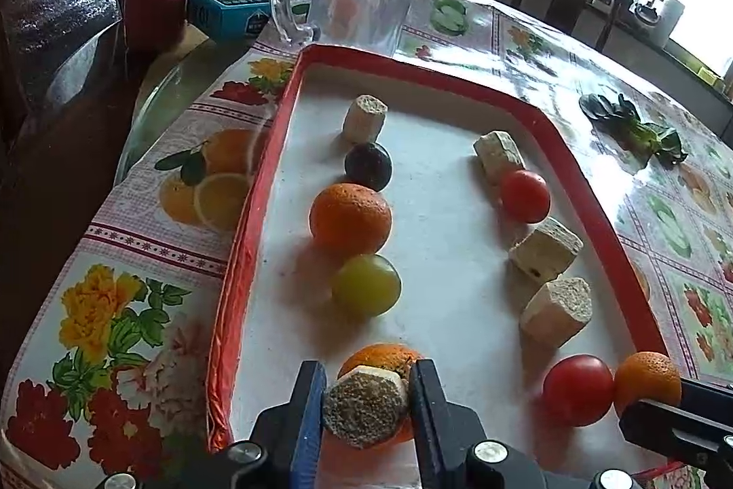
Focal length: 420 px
(1) Which direction, left or right from the camera's perspective, does the dark plum near [368, 166] travel if someone pushes it directly away from the red tomato near [579, 390]?
Solution: Left.
(2) If the orange near [380, 355] slides right in the image, does the sideways gap between it and the red tomato near [579, 390] get smaller?
Solution: Yes.
(3) If a depth cutoff kept only the closer of the dark plum near [368, 166] and the beige chunk near [366, 406], would the dark plum near [368, 166] be cut out?
Solution: Yes.
(4) If the goal is to get the red-rimmed tray near [243, 254] farther from the photo's vertical midline, should I tap its right or left side?
Solution: Right.
